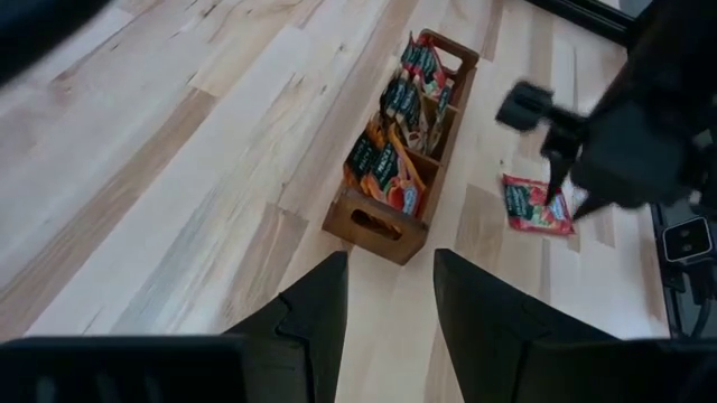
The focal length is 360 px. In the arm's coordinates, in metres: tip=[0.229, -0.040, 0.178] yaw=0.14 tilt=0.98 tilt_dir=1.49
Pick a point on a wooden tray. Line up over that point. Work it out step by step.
Wooden tray: pixel (354, 207)
Going straight down, the gripper lands at: (297, 371)
Gap right in the image: about 0.023 m
Gap up in the image: about 0.105 m
Image right, in the arm's axes = (cos(yaw), sin(yaw)) = (cos(0.14), sin(0.14)) = (0.990, 0.140)
Image up, in the arm's axes = (-sin(yaw), cos(yaw)) = (-0.140, 0.990)
Move = gap right * image right + gap up * image up = 0.023 * (0.990, 0.140) + 0.105 * (-0.140, 0.990) = (0.008, 0.107) m
New position = tip + move = (0.229, -0.040) + (0.008, 0.107) = (0.237, 0.067) m
Distance to move = sqrt(0.008^2 + 0.107^2) = 0.107 m
Lined up before moving (within 0.02 m)? 0.107 >= 0.02, so no
